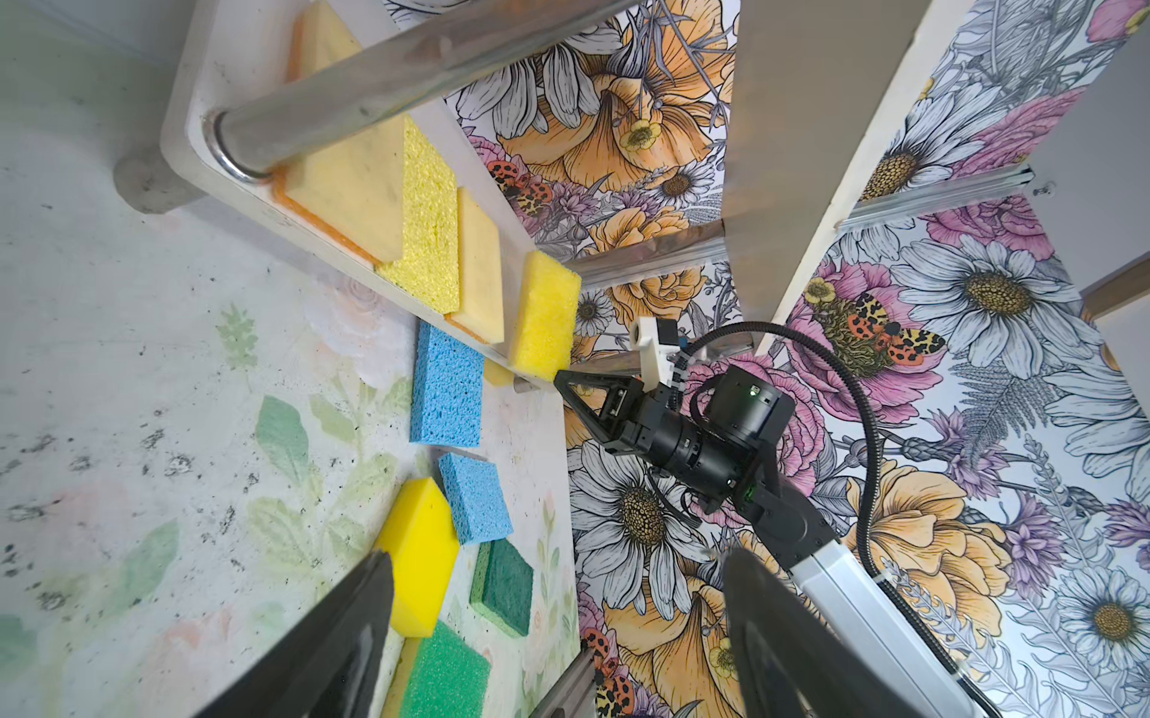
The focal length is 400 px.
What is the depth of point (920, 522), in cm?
68.7
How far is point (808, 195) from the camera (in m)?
0.26
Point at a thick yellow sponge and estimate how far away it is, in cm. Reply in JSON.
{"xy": [548, 292], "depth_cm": 44.3}
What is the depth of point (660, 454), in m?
0.40
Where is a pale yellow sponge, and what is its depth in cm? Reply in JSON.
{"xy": [477, 318], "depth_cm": 33.8}
